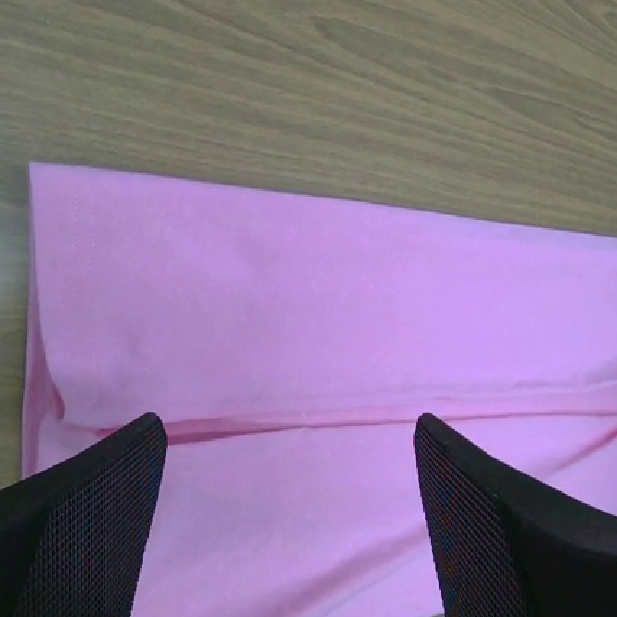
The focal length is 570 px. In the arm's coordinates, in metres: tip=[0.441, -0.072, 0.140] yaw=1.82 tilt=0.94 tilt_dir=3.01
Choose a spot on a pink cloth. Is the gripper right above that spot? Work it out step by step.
Pink cloth: pixel (350, 317)
Spot straight below the gripper: (177, 389)
Gap right in the picture ≈ 0.089 m
Gap up in the picture ≈ 0.034 m
Picture right, in the arm's axes = (cos(yaw), sin(yaw)) = (cos(1.82), sin(1.82)) = (-0.247, 0.969)
Picture up, in the arm's axes = (-sin(yaw), cos(yaw)) = (-0.969, -0.247)
Move = gap right × picture right + gap up × picture up = 0.089 × (-0.247, 0.969) + 0.034 × (-0.969, -0.247) = (-0.055, 0.078) m
Goal = tip + move = (0.441, -0.072) + (-0.055, 0.078) = (0.386, 0.006) m
Length of the move = √((-0.055)² + 0.078²) = 0.095 m
Lined up (within 0.02 m)? 0.095 ≥ 0.02, so no
